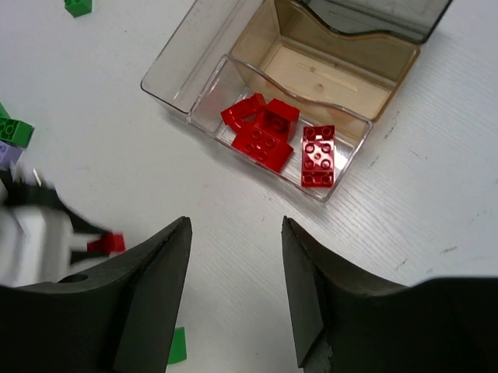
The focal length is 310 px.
If the red lego at <317, 174> were knocked directly away from the lilac brick at <11, 153>, would it slide toward the right or left edge of the picture? -> right
Using pixel coordinates with the origin at the top-left corner, does the small green brick at <16, 132> have a smaller x value than the red lego at <317, 174>? -> yes
The lilac brick at <11, 153> should sit in the middle of the final image. Adding canvas is not allowed, only trimming: which side, left or right? -> right
